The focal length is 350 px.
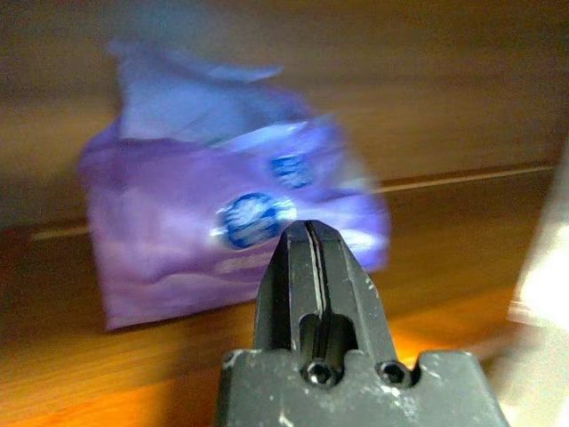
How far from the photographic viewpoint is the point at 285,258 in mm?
84

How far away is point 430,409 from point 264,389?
1.03 inches

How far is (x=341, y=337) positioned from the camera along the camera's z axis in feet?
0.238

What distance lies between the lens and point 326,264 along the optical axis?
0.265 feet

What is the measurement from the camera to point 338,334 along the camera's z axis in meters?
0.073

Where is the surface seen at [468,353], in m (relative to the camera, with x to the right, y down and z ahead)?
(0.034, 0.025, 0.065)

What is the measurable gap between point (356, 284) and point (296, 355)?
0.070ft

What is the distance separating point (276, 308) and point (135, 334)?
96mm

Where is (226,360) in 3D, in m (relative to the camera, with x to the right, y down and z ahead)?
(-0.010, 0.025, 0.062)

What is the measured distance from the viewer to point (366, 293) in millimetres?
76

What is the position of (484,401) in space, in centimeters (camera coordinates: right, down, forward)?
(3.2, 3.0, 5.6)

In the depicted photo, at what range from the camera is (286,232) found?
0.095m

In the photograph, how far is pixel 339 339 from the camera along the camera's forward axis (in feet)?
0.240

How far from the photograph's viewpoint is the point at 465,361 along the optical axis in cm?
6.2

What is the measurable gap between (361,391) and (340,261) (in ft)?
0.103

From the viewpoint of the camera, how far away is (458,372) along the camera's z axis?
0.061 metres

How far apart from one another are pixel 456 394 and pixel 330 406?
0.021m
